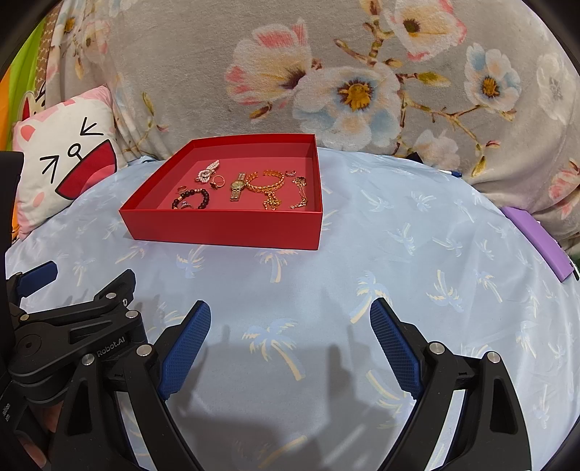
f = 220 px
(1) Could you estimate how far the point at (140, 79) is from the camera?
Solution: 33.2 cm or so.
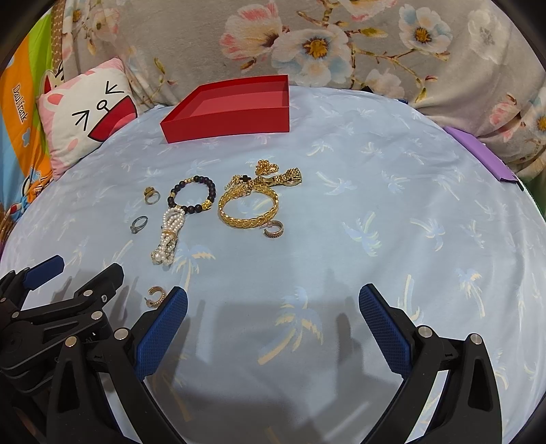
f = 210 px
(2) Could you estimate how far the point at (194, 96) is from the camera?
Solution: 43.2 cm or so.
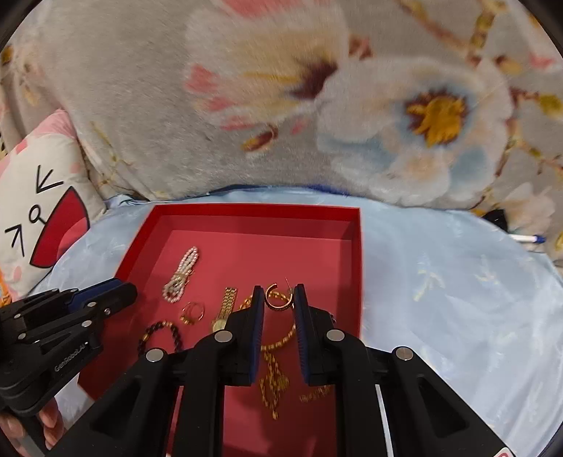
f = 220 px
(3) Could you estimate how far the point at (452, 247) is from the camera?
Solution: 20.2 cm or so.
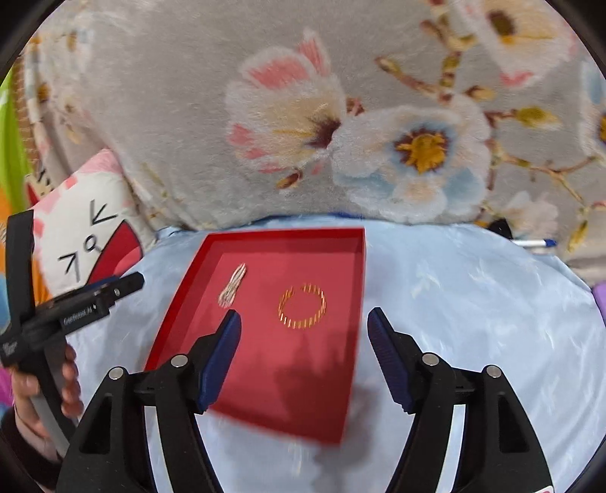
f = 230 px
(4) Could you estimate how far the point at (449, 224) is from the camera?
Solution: 31.5 cm or so.
